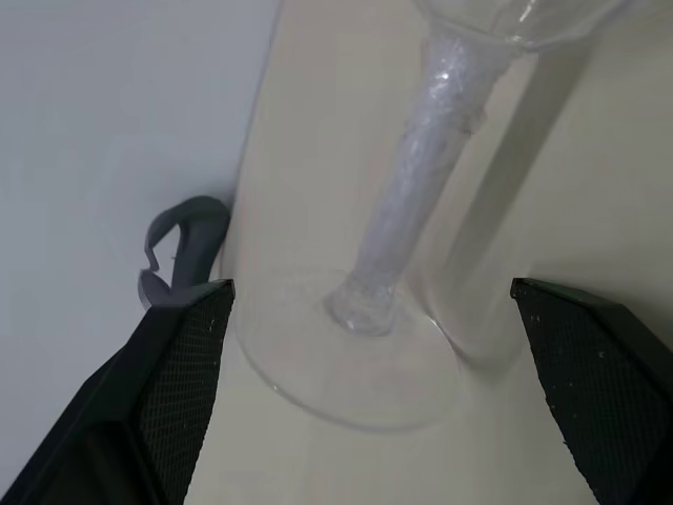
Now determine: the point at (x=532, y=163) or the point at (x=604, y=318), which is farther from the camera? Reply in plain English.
The point at (x=532, y=163), by depth.
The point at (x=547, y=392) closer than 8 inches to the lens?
Yes
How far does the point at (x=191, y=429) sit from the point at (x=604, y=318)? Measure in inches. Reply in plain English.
I get 2.9 inches.
